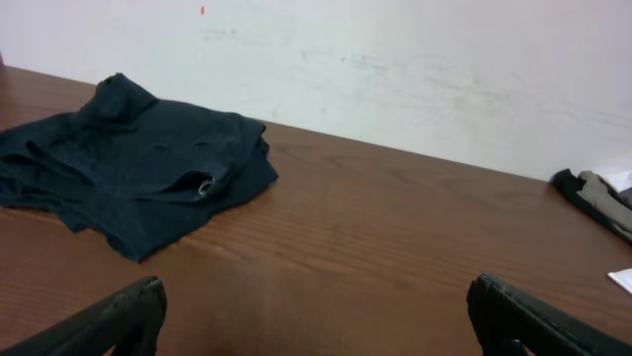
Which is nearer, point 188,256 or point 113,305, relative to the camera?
point 113,305

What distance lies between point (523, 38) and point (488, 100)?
0.354 ft

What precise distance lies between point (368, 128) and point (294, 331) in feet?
1.401

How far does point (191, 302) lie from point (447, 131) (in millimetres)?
525

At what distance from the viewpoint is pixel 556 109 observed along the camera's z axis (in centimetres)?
57.1

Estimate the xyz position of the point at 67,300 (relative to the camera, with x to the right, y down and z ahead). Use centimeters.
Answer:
(-19.5, 9.4, 24.7)

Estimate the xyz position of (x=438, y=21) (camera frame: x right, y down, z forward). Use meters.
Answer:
(0.191, -0.250, 0.505)

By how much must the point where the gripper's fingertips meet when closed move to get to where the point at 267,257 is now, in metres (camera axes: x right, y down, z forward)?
(-0.052, 0.047, 0.233)

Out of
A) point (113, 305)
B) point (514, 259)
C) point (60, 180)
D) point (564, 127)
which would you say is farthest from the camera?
point (564, 127)

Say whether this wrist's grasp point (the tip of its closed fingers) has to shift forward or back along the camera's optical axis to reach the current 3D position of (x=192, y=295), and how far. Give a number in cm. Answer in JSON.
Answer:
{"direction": "forward", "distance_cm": 17.8}

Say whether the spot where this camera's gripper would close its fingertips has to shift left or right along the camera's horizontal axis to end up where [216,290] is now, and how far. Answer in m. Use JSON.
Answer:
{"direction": "left", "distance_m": 0.089}

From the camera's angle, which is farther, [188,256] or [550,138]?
[550,138]

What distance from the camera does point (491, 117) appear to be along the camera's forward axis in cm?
58.5

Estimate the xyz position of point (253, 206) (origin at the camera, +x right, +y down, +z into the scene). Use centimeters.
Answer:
(-8.0, 3.3, 39.2)

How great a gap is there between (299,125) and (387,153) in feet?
0.575

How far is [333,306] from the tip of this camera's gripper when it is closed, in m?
0.217

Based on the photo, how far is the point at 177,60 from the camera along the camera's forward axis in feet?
1.839

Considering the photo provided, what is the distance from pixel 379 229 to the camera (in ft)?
1.329

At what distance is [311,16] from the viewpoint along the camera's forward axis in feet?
1.680

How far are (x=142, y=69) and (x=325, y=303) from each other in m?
0.526

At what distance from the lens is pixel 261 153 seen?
1.454ft

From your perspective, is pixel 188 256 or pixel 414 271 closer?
pixel 188 256

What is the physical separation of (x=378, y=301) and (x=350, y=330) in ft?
0.155

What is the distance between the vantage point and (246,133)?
429 millimetres

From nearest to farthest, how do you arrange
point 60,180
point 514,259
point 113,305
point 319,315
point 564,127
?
point 113,305 → point 319,315 → point 60,180 → point 514,259 → point 564,127

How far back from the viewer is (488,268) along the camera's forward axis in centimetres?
38.6

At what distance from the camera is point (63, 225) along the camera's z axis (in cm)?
30.6
